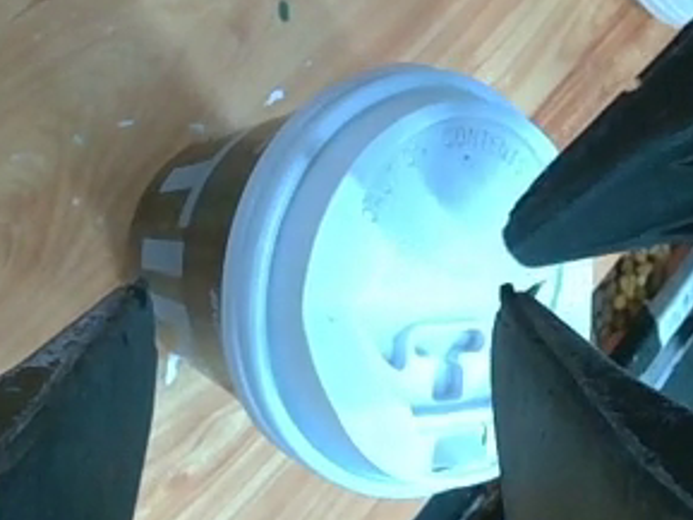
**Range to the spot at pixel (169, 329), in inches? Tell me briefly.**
The z-distance from the camera to the spot at pixel (169, 329) is 10.1 inches.

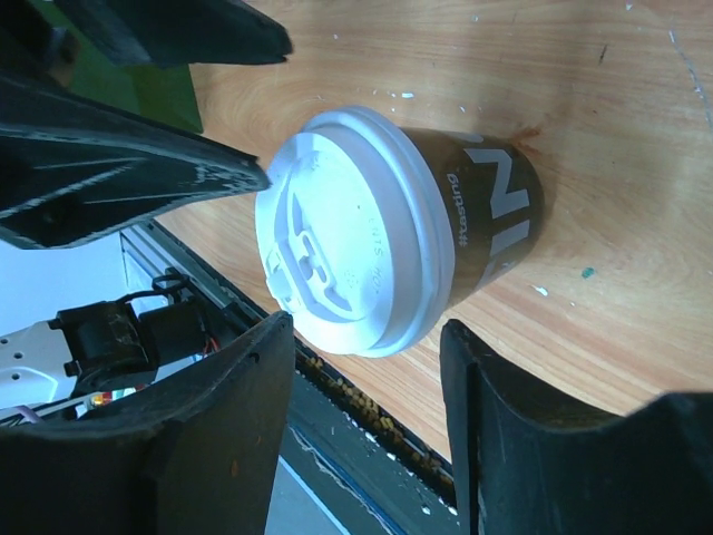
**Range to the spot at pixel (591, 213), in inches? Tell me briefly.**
The z-distance from the camera to the spot at pixel (591, 213) is 7.7 inches.

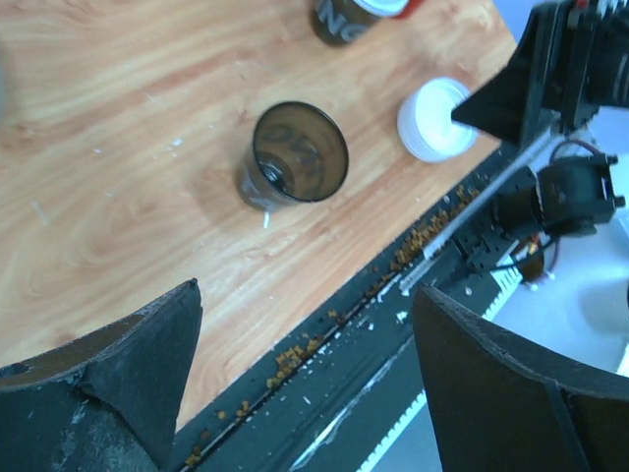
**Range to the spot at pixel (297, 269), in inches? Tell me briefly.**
The z-distance from the camera to the spot at pixel (297, 269) is 17.1 inches.

